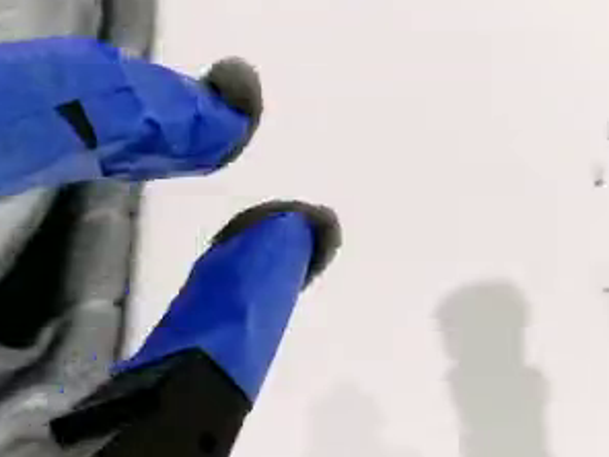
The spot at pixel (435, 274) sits 8 in from the camera.
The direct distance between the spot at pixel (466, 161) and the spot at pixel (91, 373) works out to 5 in.
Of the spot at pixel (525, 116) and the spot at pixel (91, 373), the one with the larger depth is the spot at pixel (91, 373).
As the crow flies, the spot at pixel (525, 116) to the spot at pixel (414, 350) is 2 in.
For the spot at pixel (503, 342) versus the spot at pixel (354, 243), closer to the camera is the spot at pixel (503, 342).
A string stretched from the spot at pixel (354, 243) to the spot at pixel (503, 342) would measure 2 in.
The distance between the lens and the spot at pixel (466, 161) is 8 in.
